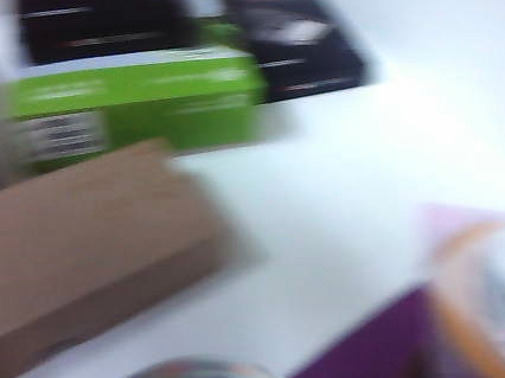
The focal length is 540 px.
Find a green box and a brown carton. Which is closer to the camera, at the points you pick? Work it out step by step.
Green box: at (132, 98), depth ≈ 31.8 cm
Brown carton: at (56, 260), depth ≈ 24.8 cm
Comparison: 24.8 < 31.8
Closer: brown carton
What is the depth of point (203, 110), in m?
0.337
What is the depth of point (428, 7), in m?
0.356
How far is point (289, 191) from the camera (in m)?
0.337
